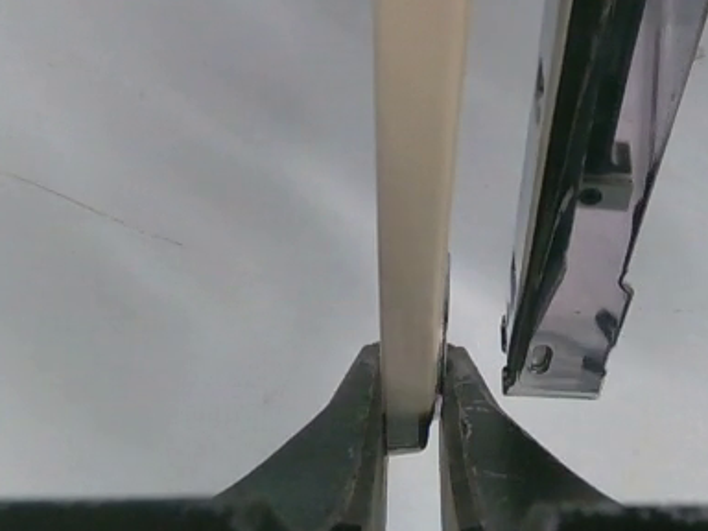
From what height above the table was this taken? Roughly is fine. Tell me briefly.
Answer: The lens's height over the table is 9 in.
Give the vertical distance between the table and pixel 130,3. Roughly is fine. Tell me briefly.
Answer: Relative to the table, the height of pixel 130,3 is 0 in.
